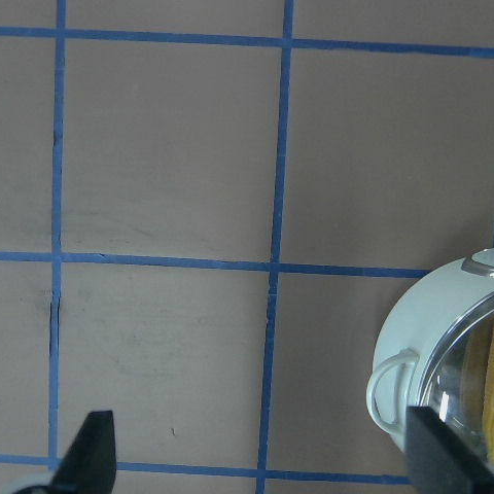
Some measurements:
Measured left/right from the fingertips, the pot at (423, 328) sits 167 mm right.
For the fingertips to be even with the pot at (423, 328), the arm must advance 256 mm.
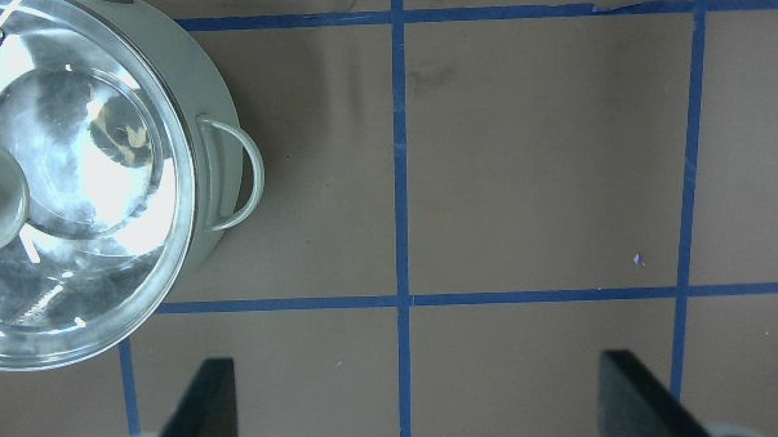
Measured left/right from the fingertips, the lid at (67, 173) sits 216 mm left.
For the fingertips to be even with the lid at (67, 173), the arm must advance 246 mm.
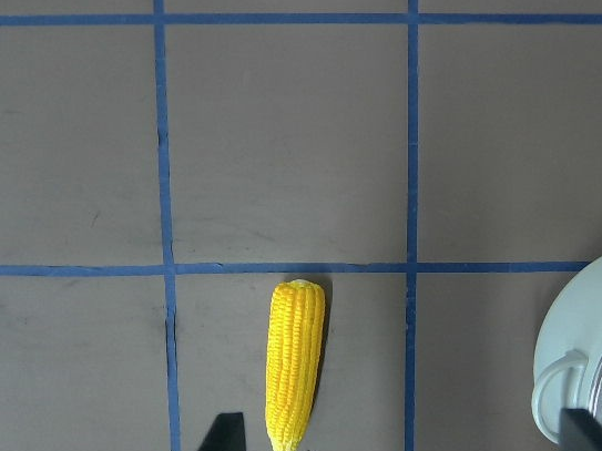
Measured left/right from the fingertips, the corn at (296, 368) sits 70 mm left.
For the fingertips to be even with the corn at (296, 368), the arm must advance 308 mm.
